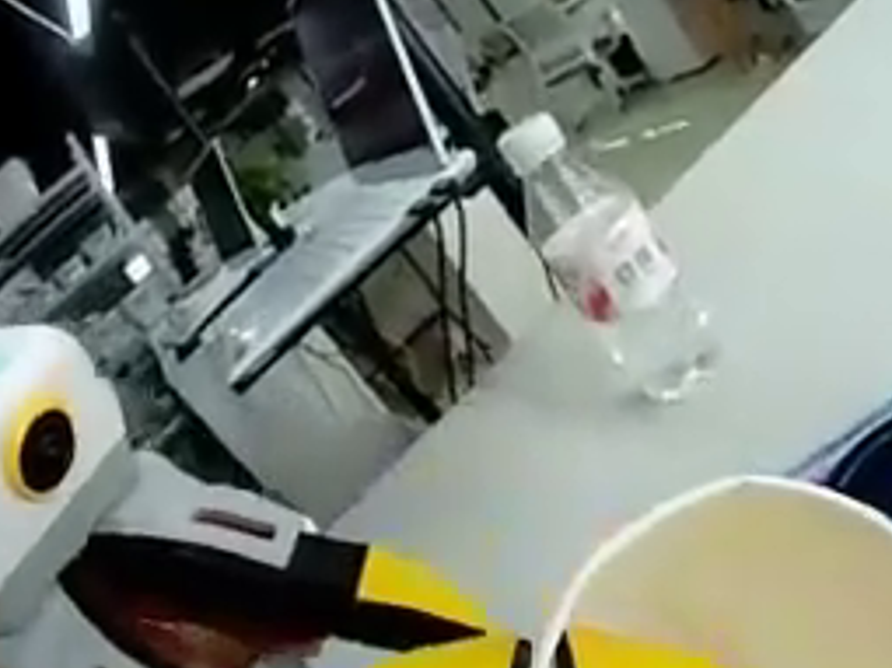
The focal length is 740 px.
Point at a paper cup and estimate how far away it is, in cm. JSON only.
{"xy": [785, 582], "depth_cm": 11.6}
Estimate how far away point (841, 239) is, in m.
0.45
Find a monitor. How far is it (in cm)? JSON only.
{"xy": [341, 15], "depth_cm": 65.6}
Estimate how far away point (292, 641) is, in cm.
20.7
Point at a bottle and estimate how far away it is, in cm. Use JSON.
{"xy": [592, 232], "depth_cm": 37.8}
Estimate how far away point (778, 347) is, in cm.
40.2
